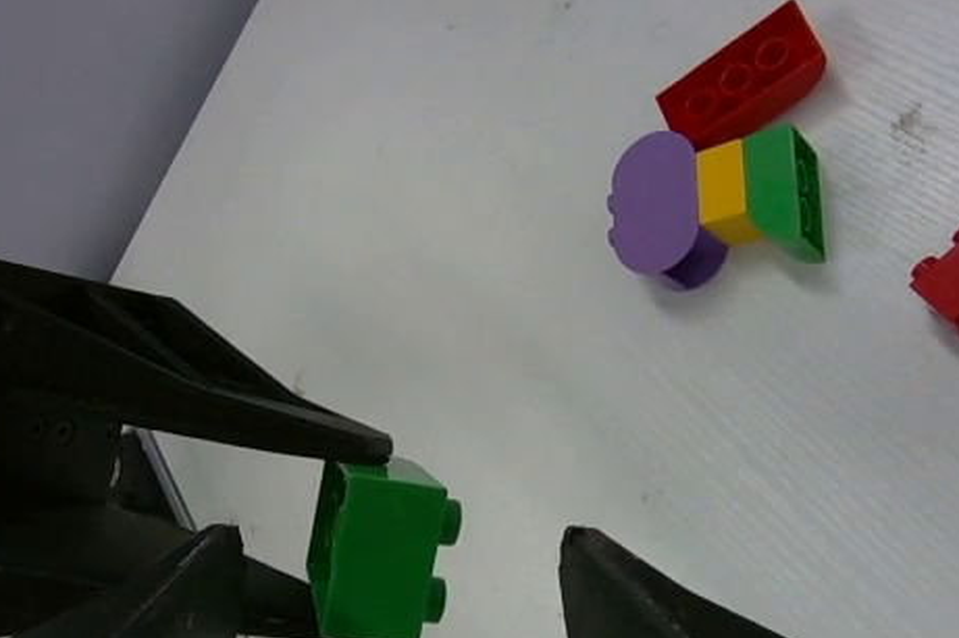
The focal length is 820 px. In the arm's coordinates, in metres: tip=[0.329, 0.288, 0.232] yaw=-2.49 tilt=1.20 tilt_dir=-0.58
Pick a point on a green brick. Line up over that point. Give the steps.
Green brick: at (385, 518)
Spot straight below the gripper: (413, 542)
Error right in the image: about -0.004 m
Error up in the image: about 0.005 m
Image right, in the arm's axes = (cos(yaw), sin(yaw)) = (cos(-2.49), sin(-2.49)) = (-0.795, -0.606)
Image up, in the arm's axes = (-sin(yaw), cos(yaw)) = (0.606, -0.795)
Move = error right * image right + error up * image up = -0.004 * (-0.795, -0.606) + 0.005 * (0.606, -0.795) = (0.006, -0.002) m
Target = tip + move = (0.329, 0.288) + (0.006, -0.002) = (0.335, 0.286) m
Distance to move = sqrt(0.006^2 + (-0.002)^2) = 0.006 m
Lined up to begin with (within 0.02 m)? 0.006 < 0.02, so yes
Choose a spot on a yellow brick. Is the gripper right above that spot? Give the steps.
Yellow brick: at (722, 196)
Spot straight below the gripper: (413, 542)
Error right in the image: about -0.001 m
Error up in the image: about 0.148 m
Image right, in the arm's axes = (cos(yaw), sin(yaw)) = (cos(-2.49), sin(-2.49)) = (-0.795, -0.606)
Image up, in the arm's axes = (-sin(yaw), cos(yaw)) = (0.606, -0.795)
Move = error right * image right + error up * image up = -0.001 * (-0.795, -0.606) + 0.148 * (0.606, -0.795) = (0.090, -0.117) m
Target = tip + move = (0.329, 0.288) + (0.090, -0.117) = (0.419, 0.171) m
Distance to move = sqrt(0.090^2 + (-0.117)^2) = 0.148 m
Lined up (within 0.02 m)? 0.148 >= 0.02, so no
